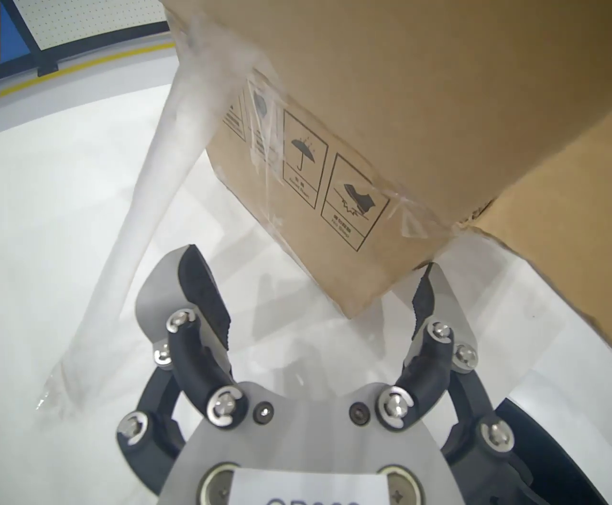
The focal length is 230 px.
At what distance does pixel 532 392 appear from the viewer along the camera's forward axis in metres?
0.465

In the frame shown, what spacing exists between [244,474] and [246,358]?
0.157 metres

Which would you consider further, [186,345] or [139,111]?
[139,111]

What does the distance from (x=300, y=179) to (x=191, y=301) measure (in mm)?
86

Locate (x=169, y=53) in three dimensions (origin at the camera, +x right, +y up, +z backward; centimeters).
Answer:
(-102.8, 143.0, -153.3)

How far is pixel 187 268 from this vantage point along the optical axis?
0.323 feet

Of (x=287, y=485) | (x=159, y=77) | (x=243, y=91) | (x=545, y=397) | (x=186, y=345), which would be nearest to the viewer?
(x=287, y=485)

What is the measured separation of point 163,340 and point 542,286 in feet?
1.306

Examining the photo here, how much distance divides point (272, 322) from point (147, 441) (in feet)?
0.487

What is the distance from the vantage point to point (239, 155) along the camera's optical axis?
0.179 m

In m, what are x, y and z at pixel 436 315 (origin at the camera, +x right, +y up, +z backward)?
(0.049, -0.025, -0.089)

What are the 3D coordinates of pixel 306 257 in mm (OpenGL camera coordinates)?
(-5, -5, -206)

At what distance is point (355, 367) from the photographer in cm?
20.0

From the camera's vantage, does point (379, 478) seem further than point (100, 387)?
No

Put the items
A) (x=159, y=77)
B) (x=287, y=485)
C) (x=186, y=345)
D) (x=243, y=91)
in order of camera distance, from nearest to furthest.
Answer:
(x=287, y=485) < (x=186, y=345) < (x=243, y=91) < (x=159, y=77)

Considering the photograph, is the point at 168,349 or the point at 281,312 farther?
the point at 281,312

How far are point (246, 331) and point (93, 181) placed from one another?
0.263 metres

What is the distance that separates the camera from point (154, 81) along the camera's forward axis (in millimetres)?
1363

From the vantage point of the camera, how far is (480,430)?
6.2 centimetres

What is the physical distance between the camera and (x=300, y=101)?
0.094 metres

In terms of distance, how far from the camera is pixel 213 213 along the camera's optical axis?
25.9 centimetres

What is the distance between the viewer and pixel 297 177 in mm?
134

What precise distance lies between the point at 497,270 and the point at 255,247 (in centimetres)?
29.1
